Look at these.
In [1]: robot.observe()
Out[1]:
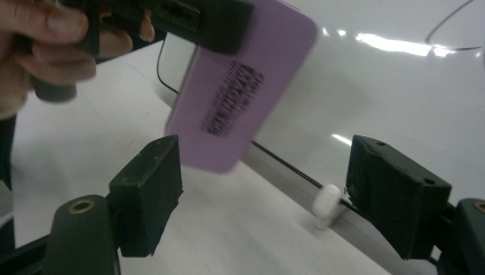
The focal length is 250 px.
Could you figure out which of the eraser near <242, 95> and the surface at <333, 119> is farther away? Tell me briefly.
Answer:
Looks like the surface at <333, 119>.
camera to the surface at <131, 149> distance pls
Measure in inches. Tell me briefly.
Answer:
Approximately 10.8 in.
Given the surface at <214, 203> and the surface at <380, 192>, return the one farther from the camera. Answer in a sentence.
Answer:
I'd go with the surface at <214, 203>.
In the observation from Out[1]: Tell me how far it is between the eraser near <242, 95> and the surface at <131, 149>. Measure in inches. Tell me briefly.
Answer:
Somewhere around 7.6 in.
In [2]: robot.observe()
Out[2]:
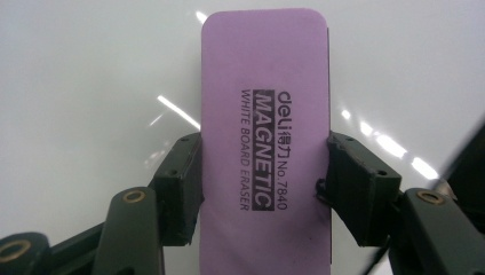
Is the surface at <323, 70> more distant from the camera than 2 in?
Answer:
Yep.
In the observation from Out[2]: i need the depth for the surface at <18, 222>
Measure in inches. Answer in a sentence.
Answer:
I'd estimate 6.9 in.
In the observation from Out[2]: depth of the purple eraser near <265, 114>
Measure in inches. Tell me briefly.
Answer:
Roughly 3.9 in.
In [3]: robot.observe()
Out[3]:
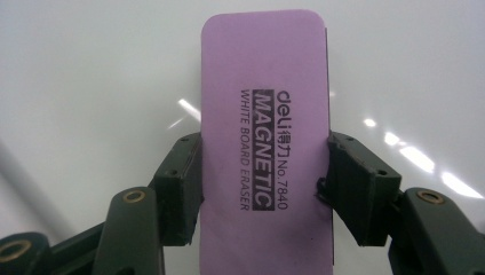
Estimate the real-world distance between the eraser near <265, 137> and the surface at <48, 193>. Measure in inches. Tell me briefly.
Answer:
Approximately 6.8 in.
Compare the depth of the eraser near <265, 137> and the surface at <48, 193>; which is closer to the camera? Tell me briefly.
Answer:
Going with the eraser near <265, 137>.
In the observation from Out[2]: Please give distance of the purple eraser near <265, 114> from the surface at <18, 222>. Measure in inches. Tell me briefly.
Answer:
Looks like 7.7 in.
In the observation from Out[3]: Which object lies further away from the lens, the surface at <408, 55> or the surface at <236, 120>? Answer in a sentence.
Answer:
That's the surface at <408, 55>.
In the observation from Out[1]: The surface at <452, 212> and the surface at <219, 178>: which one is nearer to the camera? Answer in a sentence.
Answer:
The surface at <452, 212> is nearer the lens.
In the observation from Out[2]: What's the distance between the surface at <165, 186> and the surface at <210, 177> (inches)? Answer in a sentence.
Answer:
That's roughly 1.2 in.
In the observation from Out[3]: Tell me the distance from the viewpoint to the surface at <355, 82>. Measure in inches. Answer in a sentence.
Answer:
That's 7.5 in.
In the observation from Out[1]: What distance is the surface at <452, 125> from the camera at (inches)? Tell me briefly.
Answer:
Looks like 5.0 in.
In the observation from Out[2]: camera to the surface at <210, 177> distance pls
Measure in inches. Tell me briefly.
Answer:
Depth: 3.9 in.
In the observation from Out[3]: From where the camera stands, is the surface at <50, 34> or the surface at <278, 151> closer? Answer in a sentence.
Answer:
Pretty sure it's the surface at <278, 151>.
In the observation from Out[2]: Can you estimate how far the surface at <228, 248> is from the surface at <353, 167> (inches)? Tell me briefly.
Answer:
About 2.2 in, straight-line.
